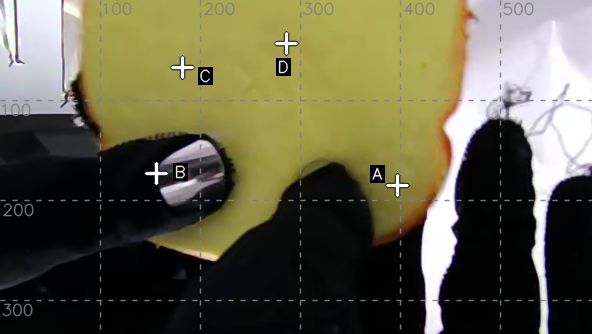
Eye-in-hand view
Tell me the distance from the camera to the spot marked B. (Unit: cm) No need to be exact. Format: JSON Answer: {"result_cm": 11}
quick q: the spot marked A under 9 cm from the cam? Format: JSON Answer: {"result": false}
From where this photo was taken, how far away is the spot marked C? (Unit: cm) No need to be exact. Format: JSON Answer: {"result_cm": 13}
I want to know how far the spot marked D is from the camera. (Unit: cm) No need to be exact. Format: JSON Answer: {"result_cm": 12}
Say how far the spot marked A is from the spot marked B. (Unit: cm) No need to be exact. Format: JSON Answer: {"result_cm": 6}
